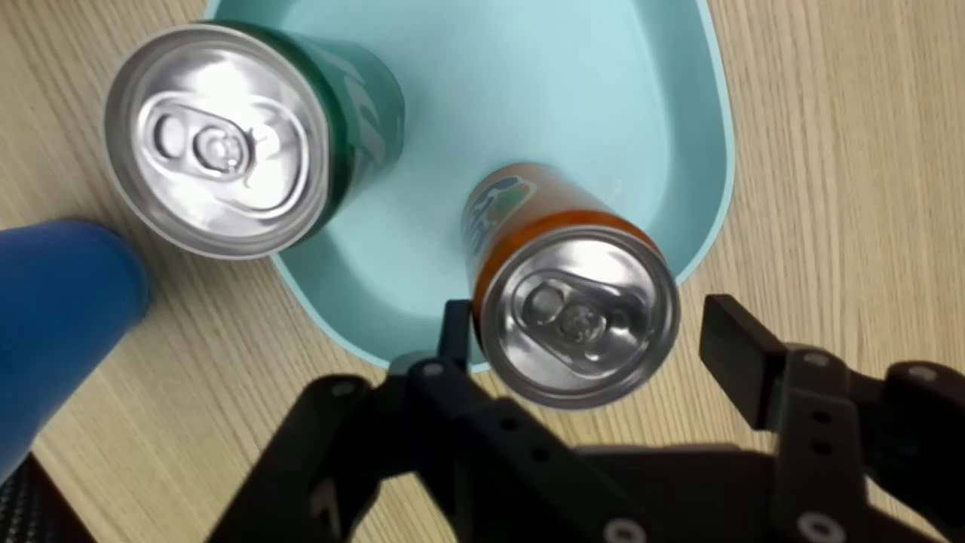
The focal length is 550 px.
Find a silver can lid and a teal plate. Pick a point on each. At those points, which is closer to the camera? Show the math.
Silver can lid: at (581, 302), depth ≈ 14.6 cm
Teal plate: at (568, 84), depth ≈ 23.1 cm
Depths: 14.6 < 23.1
Closer: silver can lid
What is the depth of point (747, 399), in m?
0.14
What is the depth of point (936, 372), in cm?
11.5
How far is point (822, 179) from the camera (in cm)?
25.0
